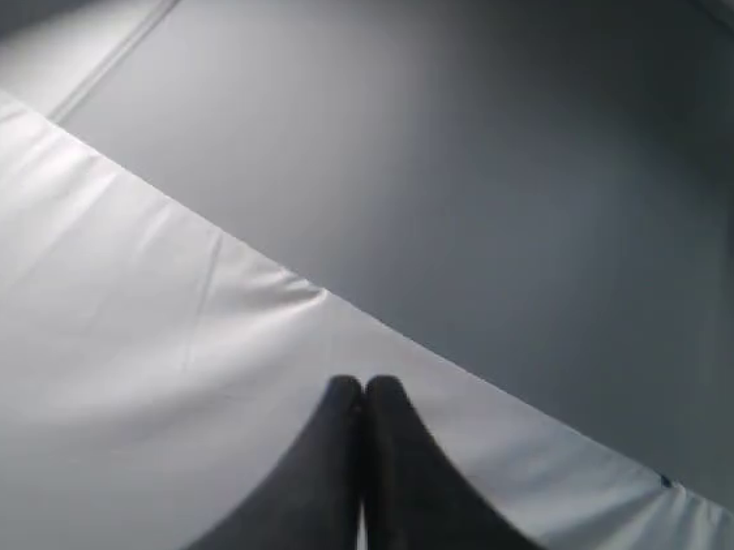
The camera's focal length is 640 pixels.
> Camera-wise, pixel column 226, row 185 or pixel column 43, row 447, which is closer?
pixel column 43, row 447
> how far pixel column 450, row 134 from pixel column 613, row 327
10.3 inches
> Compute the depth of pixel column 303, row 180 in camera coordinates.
23.0 inches
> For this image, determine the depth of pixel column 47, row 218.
19.0 inches
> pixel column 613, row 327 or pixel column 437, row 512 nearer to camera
pixel column 437, row 512
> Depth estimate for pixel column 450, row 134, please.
26.8 inches
